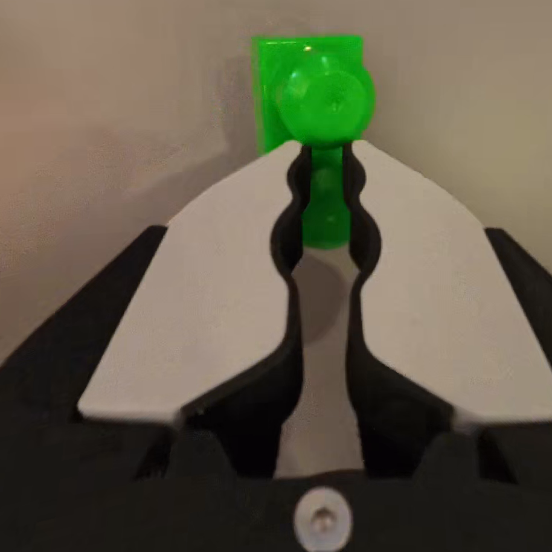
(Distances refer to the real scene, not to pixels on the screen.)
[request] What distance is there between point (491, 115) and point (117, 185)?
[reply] 148 mm.
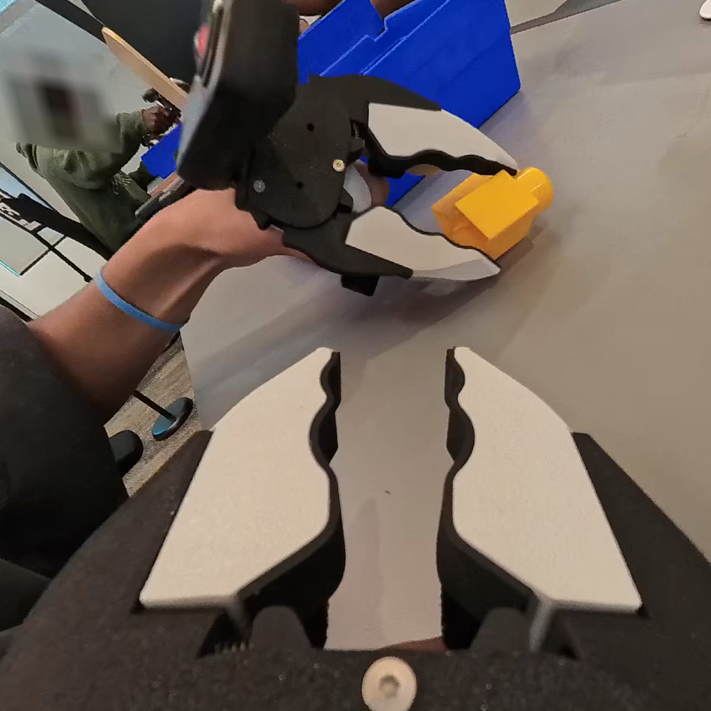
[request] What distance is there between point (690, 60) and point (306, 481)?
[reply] 399 mm.
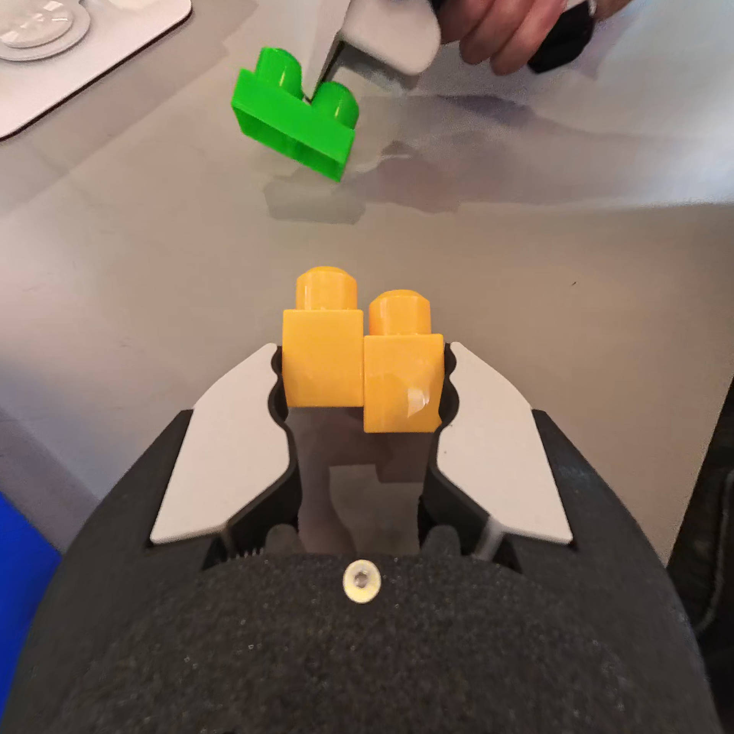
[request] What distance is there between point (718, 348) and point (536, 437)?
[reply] 172 mm.
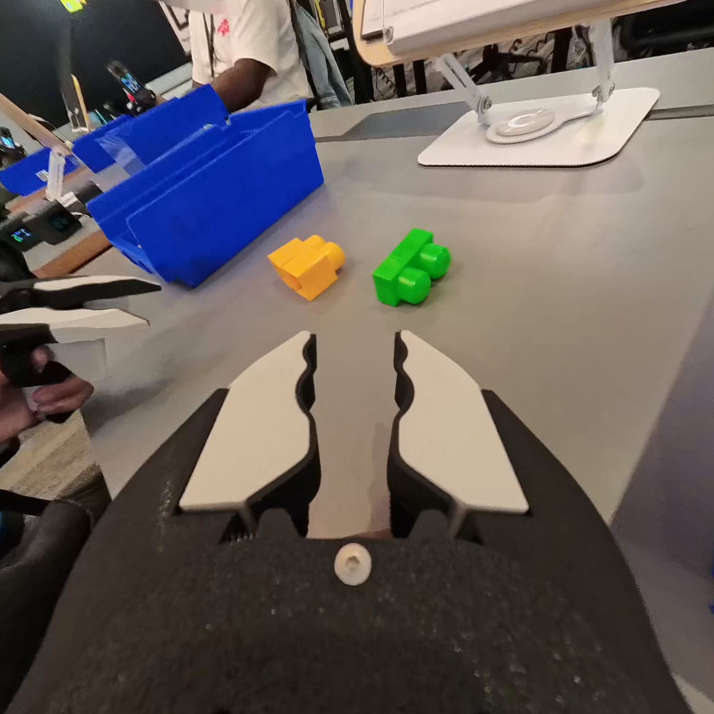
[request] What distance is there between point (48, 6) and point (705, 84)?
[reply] 4240 mm.
